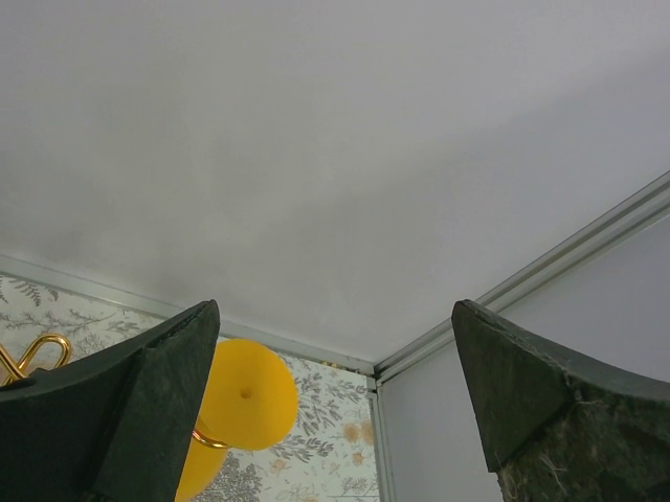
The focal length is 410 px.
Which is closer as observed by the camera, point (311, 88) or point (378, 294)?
point (311, 88)

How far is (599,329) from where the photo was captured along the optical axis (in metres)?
0.499

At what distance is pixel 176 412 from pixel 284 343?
1.882 ft

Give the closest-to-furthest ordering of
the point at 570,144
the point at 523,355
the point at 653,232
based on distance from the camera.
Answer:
1. the point at 523,355
2. the point at 570,144
3. the point at 653,232

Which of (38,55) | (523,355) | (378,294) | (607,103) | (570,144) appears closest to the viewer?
(523,355)

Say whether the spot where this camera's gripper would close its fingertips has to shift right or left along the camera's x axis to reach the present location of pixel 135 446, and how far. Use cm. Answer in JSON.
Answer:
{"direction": "left", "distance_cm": 4.4}

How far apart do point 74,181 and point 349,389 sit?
0.499 meters

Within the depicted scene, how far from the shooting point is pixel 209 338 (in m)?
0.139

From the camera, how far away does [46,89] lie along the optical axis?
35.3 cm

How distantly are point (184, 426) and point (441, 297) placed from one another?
557 millimetres

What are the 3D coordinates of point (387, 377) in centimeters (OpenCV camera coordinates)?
(9.2, 22.6, 76.5)

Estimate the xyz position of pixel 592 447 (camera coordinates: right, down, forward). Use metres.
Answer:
(0.043, 0.032, 0.068)

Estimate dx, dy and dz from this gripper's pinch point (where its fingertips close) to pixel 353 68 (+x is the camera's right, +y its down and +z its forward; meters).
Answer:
(0.014, -0.183, 0.209)

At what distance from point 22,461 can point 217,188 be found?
411 mm

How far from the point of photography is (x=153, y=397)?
0.097m

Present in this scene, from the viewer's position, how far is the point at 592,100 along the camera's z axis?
1.306ft

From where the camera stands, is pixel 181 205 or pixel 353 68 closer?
pixel 353 68

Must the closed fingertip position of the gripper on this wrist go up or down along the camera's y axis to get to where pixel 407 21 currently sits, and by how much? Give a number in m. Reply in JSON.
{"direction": "up", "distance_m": 0.211}

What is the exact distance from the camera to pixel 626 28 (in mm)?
350

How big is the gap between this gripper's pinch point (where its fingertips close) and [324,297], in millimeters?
467

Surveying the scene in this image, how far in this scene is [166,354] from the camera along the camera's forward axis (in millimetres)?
104

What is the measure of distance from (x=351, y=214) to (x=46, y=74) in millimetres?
318

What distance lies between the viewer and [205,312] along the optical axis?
0.135 m

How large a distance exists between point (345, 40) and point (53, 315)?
45.3 cm

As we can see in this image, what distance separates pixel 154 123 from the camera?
385mm

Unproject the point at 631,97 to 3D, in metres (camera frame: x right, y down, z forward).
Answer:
(0.289, -0.156, 0.399)

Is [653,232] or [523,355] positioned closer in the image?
[523,355]
